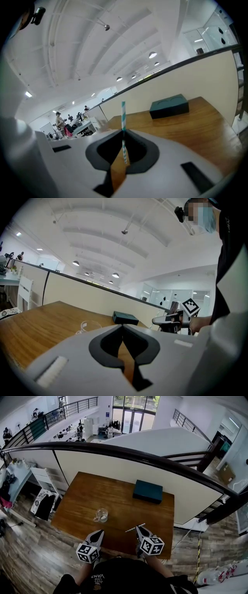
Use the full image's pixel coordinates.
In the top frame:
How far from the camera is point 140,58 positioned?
4278mm

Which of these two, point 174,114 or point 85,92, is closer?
point 174,114

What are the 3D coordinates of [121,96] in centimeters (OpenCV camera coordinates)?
(-3.3, -3.1, 66.9)

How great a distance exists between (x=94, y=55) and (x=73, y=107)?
4.169 m

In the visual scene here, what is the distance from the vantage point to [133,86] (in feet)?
1.794

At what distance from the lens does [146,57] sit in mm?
4270

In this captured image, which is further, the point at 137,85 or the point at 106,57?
the point at 106,57

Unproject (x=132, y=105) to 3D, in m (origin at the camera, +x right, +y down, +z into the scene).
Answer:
(0.093, 0.067, 0.619)

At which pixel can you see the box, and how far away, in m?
(170, 106), 0.295 m

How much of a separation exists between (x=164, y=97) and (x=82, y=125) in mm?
1755

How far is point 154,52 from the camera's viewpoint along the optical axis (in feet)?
8.761

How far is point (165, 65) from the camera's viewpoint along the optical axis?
411.9cm

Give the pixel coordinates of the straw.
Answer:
[122,115]

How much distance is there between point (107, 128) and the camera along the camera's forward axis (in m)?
0.574

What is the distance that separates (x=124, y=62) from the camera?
14.038 feet

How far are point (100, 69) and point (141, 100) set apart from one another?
472.2 cm

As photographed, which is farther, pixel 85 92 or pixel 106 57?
pixel 85 92

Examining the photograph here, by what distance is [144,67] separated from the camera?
5260mm

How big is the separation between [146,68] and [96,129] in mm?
6076
